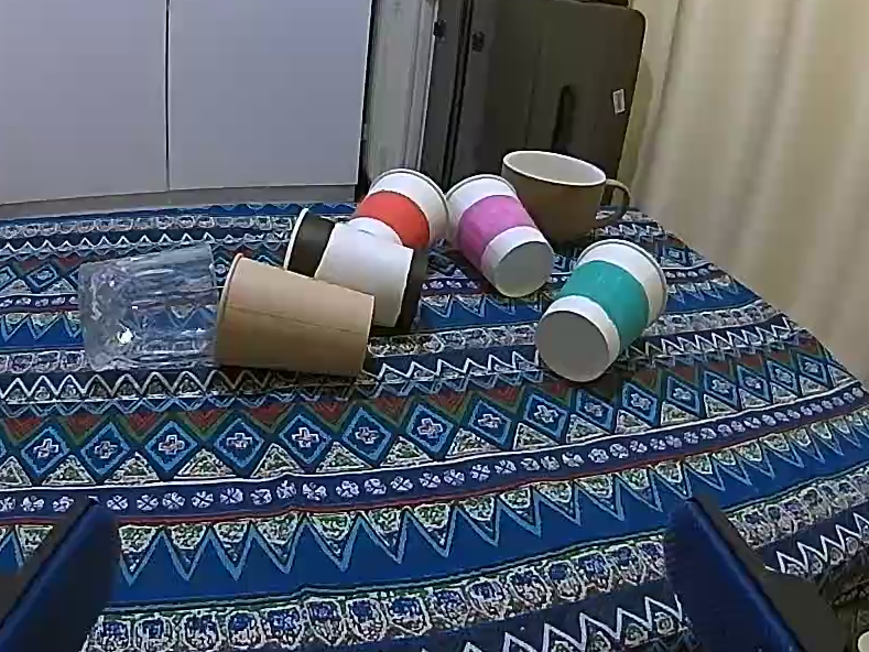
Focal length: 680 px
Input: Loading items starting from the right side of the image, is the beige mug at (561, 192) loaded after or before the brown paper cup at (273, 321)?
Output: before
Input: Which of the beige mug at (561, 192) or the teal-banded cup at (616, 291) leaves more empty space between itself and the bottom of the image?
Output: the beige mug
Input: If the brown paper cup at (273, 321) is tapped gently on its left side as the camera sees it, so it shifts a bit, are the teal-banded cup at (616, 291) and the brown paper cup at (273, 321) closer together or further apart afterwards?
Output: closer together
